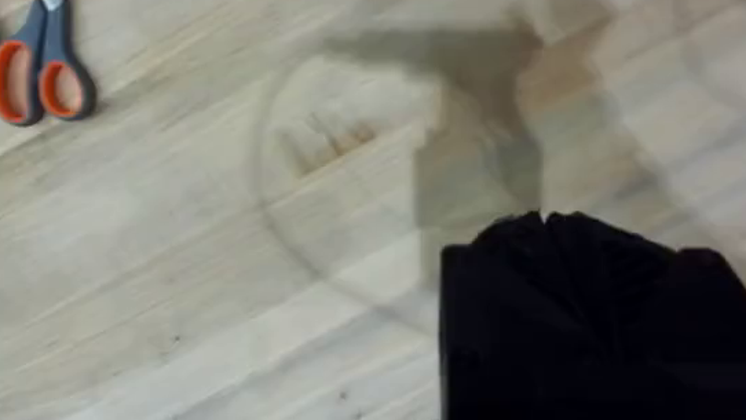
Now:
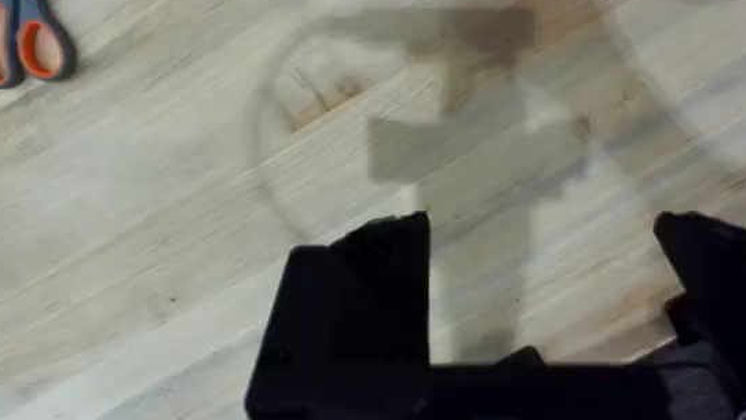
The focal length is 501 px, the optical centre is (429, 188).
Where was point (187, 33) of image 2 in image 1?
[207, 77]
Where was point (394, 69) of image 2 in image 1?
[408, 115]
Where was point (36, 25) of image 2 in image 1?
[59, 65]
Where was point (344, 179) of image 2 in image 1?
[355, 223]
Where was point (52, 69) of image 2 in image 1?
[72, 108]
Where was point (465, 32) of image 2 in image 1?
[479, 83]
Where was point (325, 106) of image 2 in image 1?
[338, 151]
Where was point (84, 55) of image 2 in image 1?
[104, 96]
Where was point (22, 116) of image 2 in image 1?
[39, 152]
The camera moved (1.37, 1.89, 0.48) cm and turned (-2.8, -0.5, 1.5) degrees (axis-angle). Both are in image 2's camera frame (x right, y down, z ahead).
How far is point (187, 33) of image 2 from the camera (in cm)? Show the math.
Same point in image 1: (207, 77)
Lens distortion: small
Without the rotation = (207, 77) rotated by (2.8, 0.5, -1.5) degrees = (206, 57)
Shift in y = 57 - 33 = 24 px
Pixels from centre = 57 - 188 = -131 px
Depth = (focal length * move down - pixels from centre * move ahead) / shift = (501 * 1.89 - (-131) * 0.48) / 24 = (946.89 - (-62.88)) / 24 = 1009.77 / 24 = 42.1 cm
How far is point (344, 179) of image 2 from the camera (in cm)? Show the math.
Same point in image 1: (355, 223)
Lens distortion: small
Without the rotation = (355, 223) rotated by (2.8, 0.5, -1.5) degrees = (360, 200)
Shift in y = 200 - 179 = 21 px
Pixels from centre = 200 - 188 = 12 px
Depth = (focal length * move down - pixels from centre * move ahead) / shift = (501 * 1.89 - 12 * 0.48) / 21 = (946.89 - 5.76) / 21 = 941.13 / 21 = 44.8 cm
